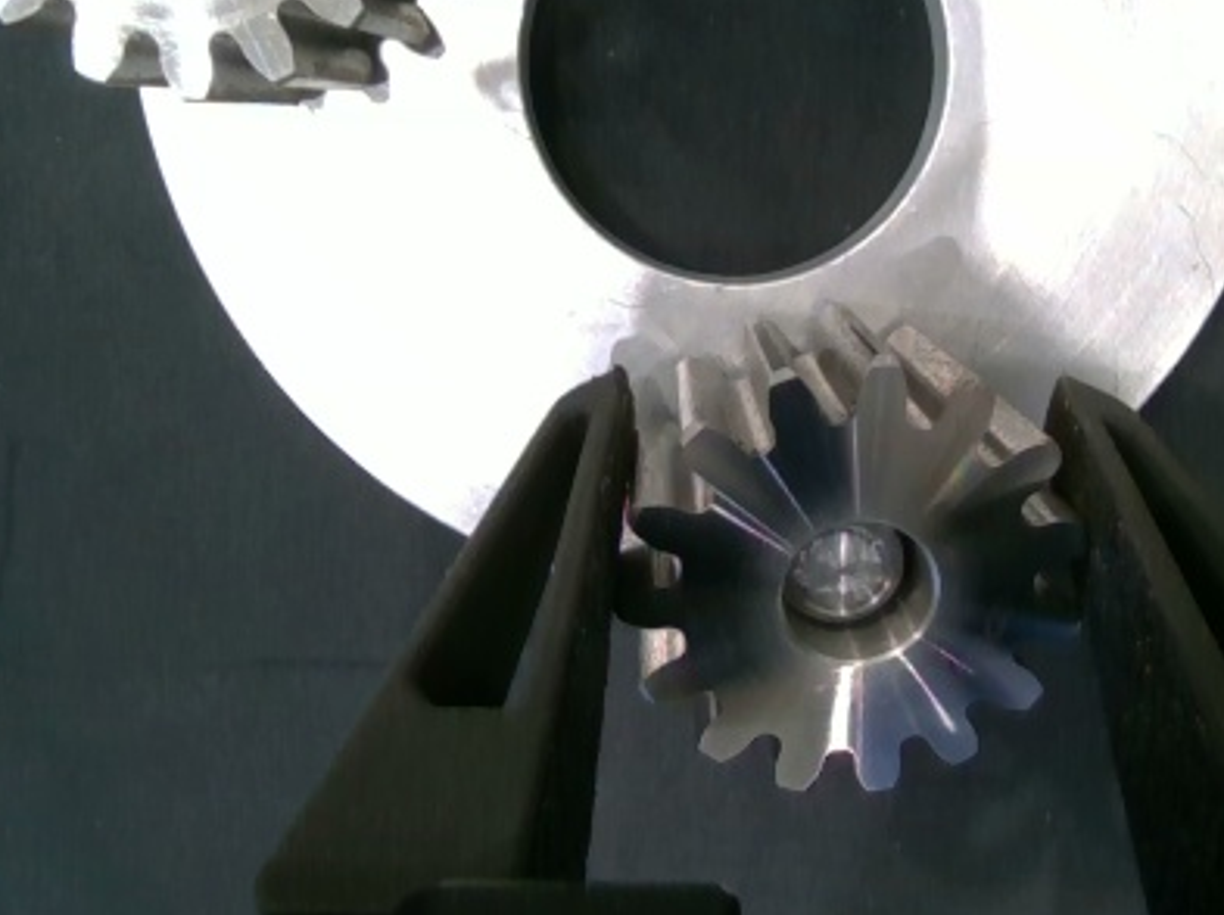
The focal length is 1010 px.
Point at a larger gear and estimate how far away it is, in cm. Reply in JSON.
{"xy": [854, 518], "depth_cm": 10.6}
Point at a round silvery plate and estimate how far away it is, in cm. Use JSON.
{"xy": [431, 290], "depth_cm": 13.0}
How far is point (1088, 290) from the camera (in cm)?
13.3
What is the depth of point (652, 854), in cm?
16.6
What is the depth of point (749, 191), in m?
0.13
